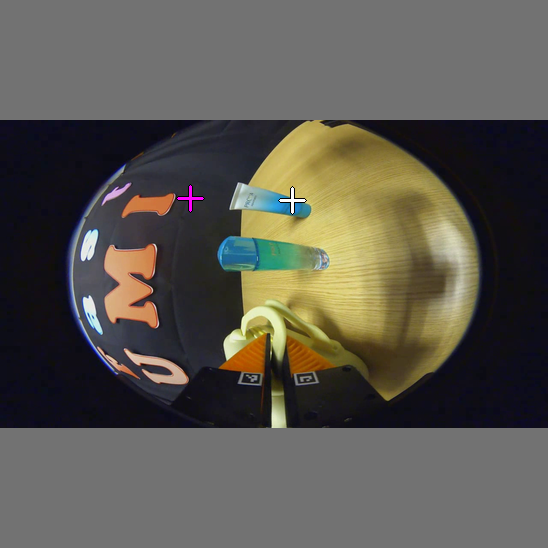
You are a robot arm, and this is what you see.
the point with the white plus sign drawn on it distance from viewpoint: 0.190 metres.
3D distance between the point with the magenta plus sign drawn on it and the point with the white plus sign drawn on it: 0.538 metres.
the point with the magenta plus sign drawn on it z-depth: 0.432 metres.
